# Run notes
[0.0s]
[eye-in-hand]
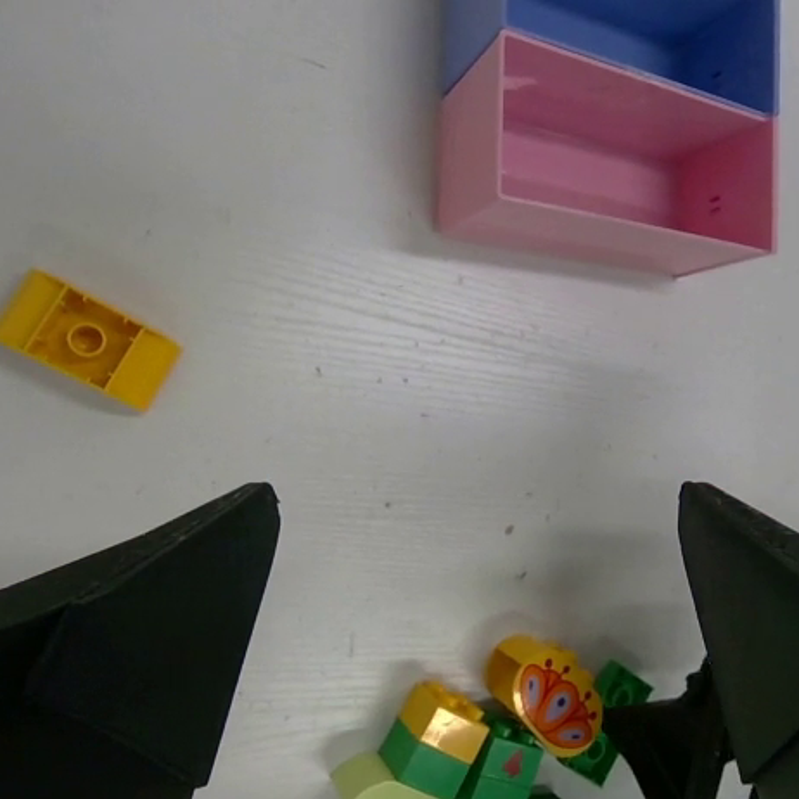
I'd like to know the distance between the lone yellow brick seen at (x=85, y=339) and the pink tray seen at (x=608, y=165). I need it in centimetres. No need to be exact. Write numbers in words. twenty-nine centimetres
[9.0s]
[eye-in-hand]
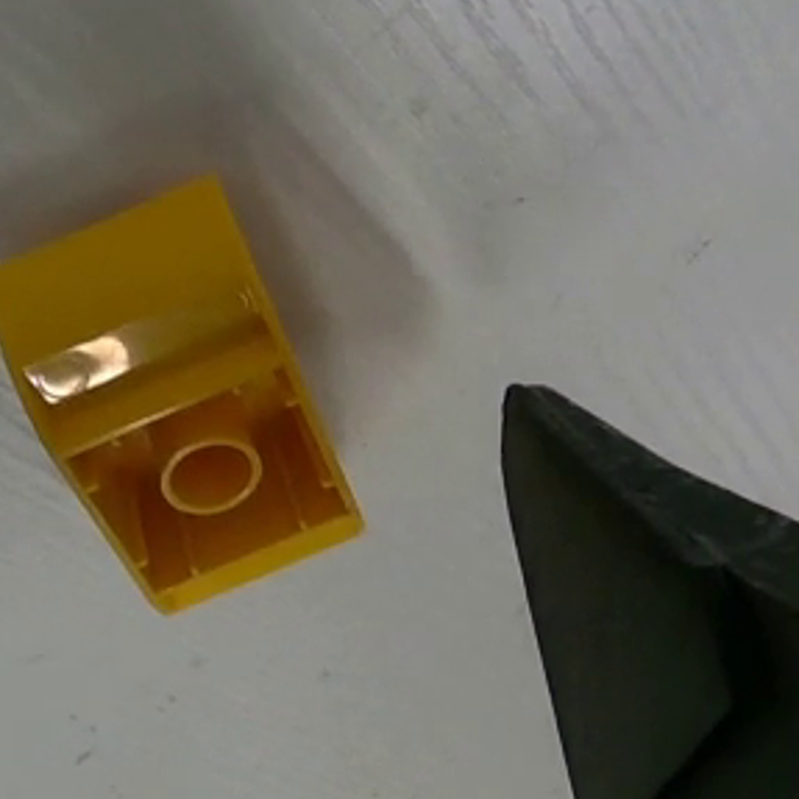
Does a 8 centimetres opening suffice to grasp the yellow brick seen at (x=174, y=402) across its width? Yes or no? yes
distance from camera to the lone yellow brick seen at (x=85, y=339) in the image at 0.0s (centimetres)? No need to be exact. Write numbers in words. twenty-seven centimetres
